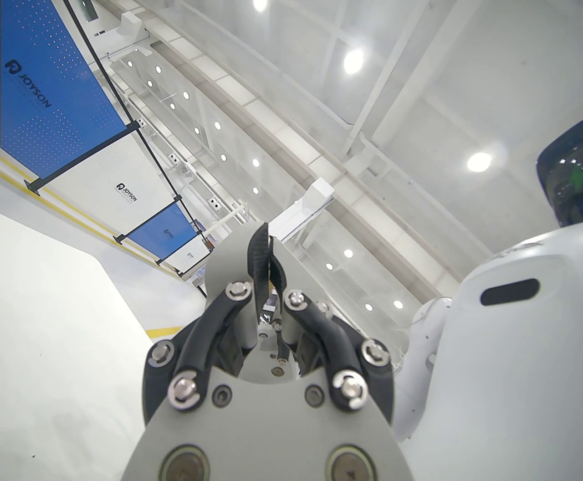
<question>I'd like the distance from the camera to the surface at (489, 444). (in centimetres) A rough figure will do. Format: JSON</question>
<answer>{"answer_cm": 14}</answer>
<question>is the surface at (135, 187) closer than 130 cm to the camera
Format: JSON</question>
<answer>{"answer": false}</answer>
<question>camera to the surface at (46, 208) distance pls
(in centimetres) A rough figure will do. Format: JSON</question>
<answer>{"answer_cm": 186}</answer>
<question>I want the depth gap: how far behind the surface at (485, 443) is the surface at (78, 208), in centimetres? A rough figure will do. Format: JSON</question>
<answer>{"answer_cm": 228}</answer>
